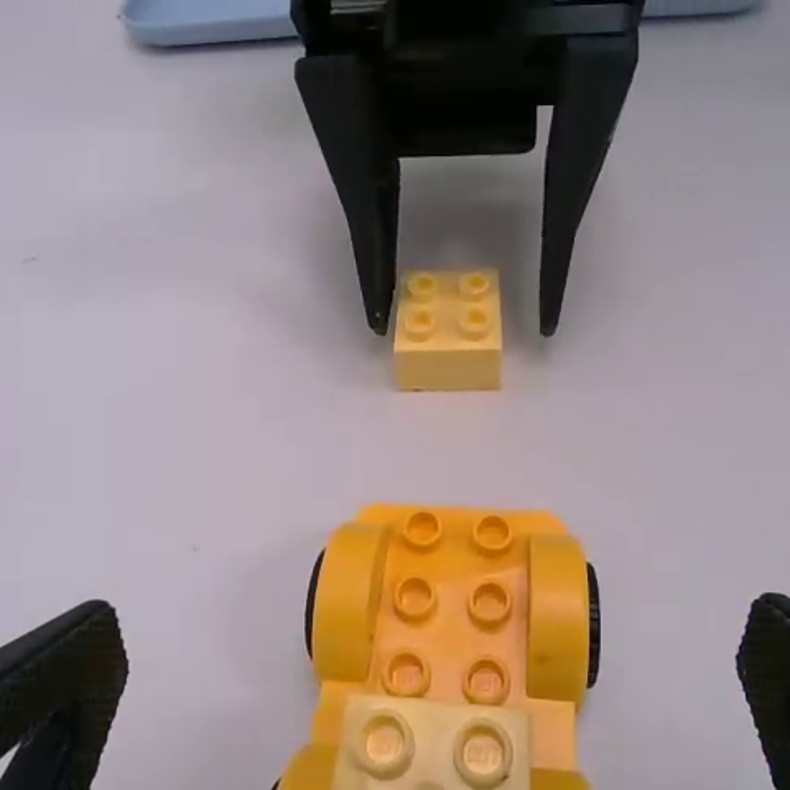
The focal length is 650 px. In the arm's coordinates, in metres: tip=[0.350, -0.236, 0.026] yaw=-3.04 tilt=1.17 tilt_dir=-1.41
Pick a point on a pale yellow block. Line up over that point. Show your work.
Pale yellow block: pixel (433, 749)
Going straight down, the gripper lands at: (450, 685)
Offset right in the picture ~ -0.003 m
Offset up in the picture ~ -0.011 m
Picture right, in the arm's axes = (cos(yaw), sin(yaw)) = (cos(-3.04), sin(-3.04)) = (-0.995, -0.101)
Picture up, in the arm's axes = (-sin(yaw), cos(yaw)) = (0.101, -0.995)
Move = offset right * picture right + offset up * picture up = -0.003 * (-0.995, -0.101) + (-0.011) * (0.101, -0.995) = (0.002, 0.011) m
Target = tip + move = (0.350, -0.236) + (0.002, 0.011) = (0.352, -0.225) m
Length of the move = sqrt(0.002**2 + 0.011**2) = 0.011 m
Lined up to begin with (within 0.02 m)? 0.011 < 0.02, so yes
